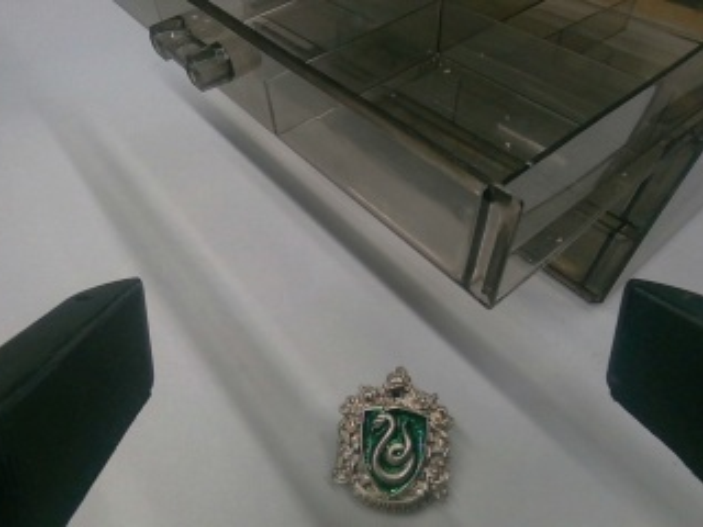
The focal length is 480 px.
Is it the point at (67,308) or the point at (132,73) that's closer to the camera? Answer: the point at (67,308)
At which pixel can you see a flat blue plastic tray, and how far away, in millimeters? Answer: flat blue plastic tray not found
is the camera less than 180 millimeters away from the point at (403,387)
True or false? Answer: true
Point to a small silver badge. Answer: (394,442)
